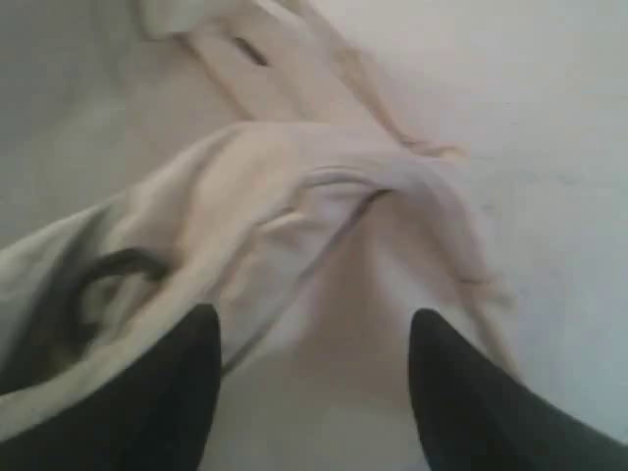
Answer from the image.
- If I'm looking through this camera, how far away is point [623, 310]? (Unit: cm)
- That's 35.1 centimetres.
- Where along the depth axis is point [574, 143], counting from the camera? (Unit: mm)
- Roughly 425 millimetres from the viewpoint.
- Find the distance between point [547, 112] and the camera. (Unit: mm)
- About 444 millimetres.
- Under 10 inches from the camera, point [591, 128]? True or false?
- false
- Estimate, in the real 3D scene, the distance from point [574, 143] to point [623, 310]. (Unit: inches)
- They're about 5.9 inches apart.
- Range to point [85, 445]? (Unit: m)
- Close to 0.063 metres.
